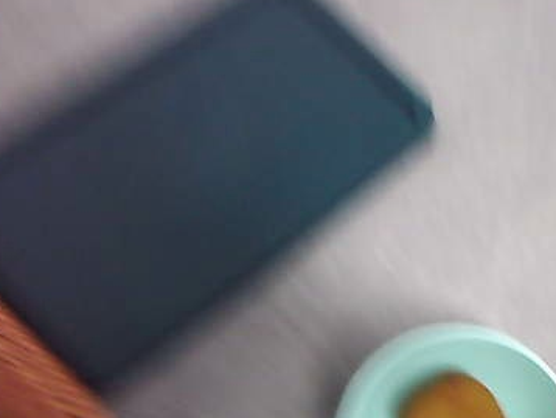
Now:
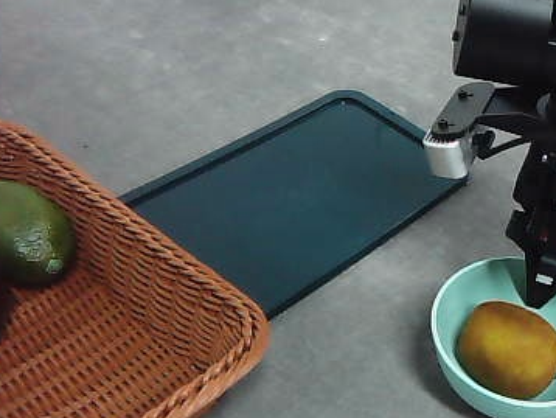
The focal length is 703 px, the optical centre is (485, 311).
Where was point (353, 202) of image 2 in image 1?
[274, 177]
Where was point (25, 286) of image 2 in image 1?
out of view
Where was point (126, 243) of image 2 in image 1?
out of view
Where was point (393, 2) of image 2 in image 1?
out of view
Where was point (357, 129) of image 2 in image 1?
[293, 48]
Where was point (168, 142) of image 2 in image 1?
[32, 60]
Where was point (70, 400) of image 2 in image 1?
out of view
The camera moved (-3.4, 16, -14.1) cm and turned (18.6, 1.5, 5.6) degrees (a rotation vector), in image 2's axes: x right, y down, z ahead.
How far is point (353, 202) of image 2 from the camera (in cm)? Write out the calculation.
In image 1: (274, 177)
Lens distortion: small
Corrected for the turn = (274, 177) rotated by (-18.6, -1.5, -5.6) degrees = (254, 429)
Shift in y = 429 - 202 = 227 px
Pixels from centre = 429 - 311 = 118 px
Depth = (focal length * move down - pixels from centre * move ahead) / shift = (703 * 16 - 118 * (-14.1)) / 227 = (11248 - (-1663.8)) / 227 = 12911.8 / 227 = 56.9 cm
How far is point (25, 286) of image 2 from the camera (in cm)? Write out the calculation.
In image 1: out of view, so can't triangulate
Depth ≈ 45.2 cm
